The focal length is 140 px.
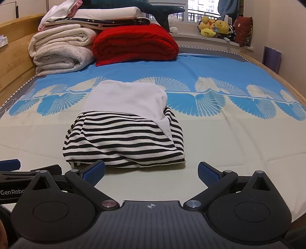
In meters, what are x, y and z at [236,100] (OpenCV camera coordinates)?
(0.350, -0.114, 0.513)

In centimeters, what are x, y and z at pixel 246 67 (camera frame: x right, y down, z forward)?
(74.5, -47.5, 87.3)

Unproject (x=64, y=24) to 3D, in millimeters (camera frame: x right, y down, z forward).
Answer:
(-628, -743, 683)

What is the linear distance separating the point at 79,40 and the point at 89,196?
1055mm

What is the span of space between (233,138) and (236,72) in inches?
26.29

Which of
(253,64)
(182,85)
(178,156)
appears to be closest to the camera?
(178,156)

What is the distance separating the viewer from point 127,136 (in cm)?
28.8

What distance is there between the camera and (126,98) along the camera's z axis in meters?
0.370

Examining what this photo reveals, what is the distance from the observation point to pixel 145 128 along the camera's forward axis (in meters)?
0.302

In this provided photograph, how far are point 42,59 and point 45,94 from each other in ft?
1.469

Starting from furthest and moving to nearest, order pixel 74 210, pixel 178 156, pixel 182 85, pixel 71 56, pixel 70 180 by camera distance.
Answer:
pixel 71 56, pixel 182 85, pixel 178 156, pixel 70 180, pixel 74 210

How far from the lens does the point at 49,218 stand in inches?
1.49

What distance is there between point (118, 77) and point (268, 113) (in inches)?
28.33

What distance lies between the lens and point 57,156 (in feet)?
1.042

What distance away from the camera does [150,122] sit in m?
0.314

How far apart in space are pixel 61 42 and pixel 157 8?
2.373 ft

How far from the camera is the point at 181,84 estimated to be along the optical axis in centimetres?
60.8

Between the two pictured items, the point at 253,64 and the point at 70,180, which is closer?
the point at 70,180

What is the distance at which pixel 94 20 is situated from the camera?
723mm

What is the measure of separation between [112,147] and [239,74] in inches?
34.72

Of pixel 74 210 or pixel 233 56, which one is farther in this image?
pixel 233 56

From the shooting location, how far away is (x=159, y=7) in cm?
75.4
